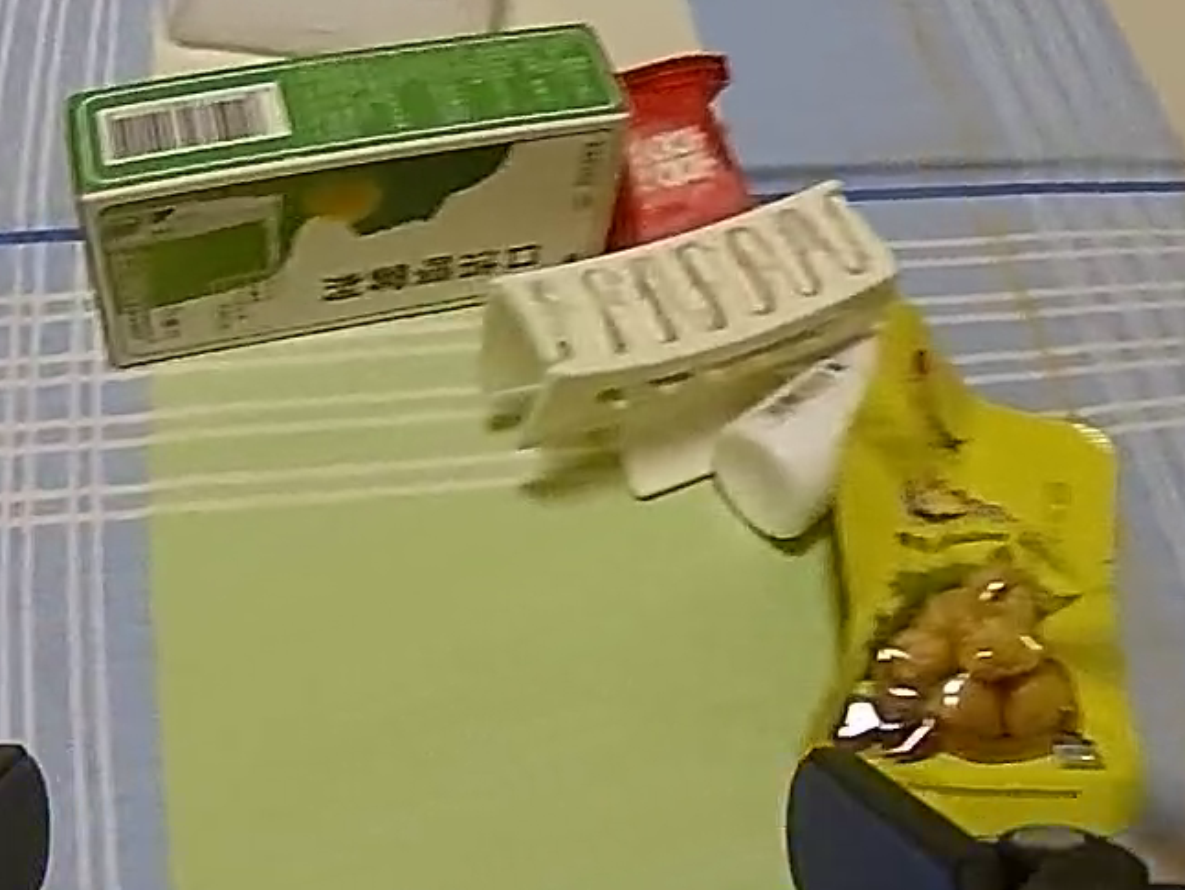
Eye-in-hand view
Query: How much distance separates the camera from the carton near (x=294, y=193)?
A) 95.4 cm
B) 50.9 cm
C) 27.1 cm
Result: C
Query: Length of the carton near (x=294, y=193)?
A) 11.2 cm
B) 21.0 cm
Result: A
